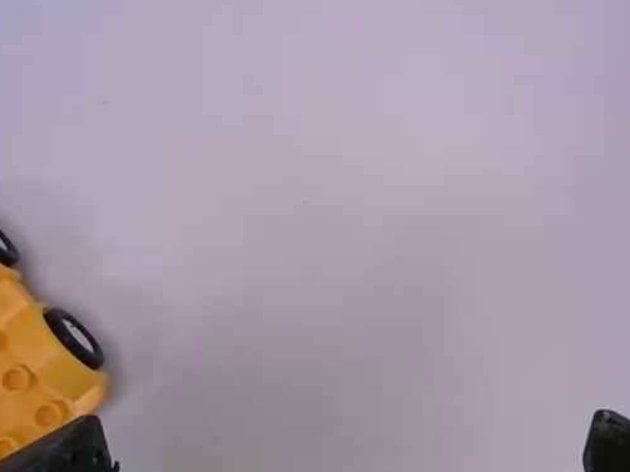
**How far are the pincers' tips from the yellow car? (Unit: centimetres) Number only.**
12.5

